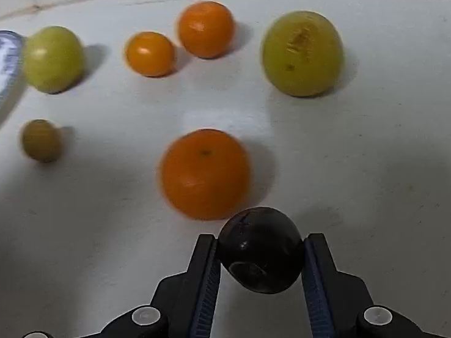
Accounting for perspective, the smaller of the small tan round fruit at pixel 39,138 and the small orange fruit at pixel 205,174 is the small tan round fruit.
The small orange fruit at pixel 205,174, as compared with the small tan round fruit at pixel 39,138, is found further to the right in the image.
